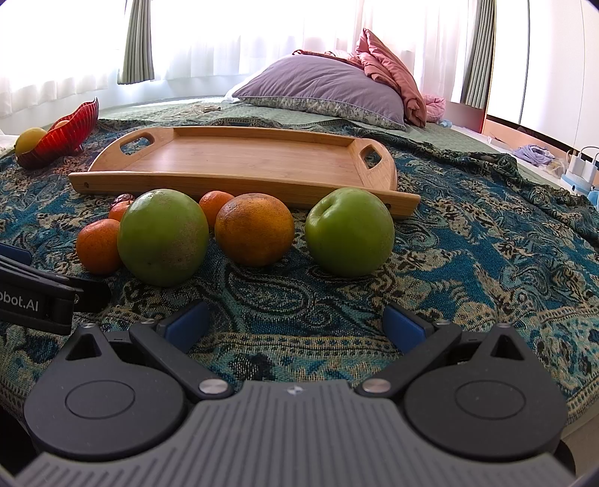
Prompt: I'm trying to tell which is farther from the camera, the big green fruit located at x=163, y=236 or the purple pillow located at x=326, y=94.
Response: the purple pillow

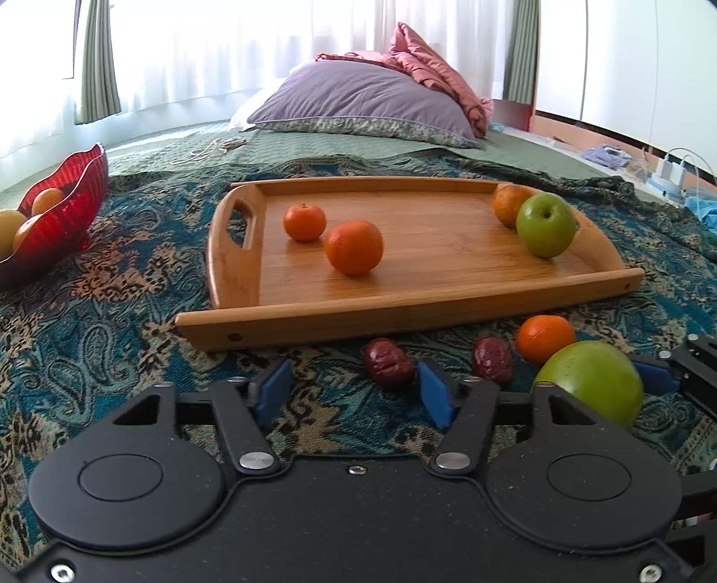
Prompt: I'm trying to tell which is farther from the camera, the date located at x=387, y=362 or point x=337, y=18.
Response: point x=337, y=18

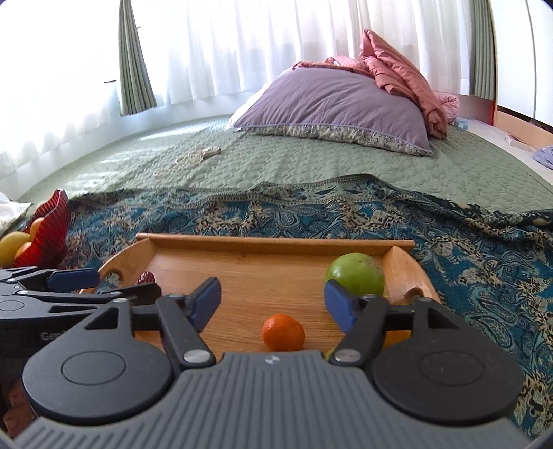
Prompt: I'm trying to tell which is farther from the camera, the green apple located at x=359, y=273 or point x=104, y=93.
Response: point x=104, y=93

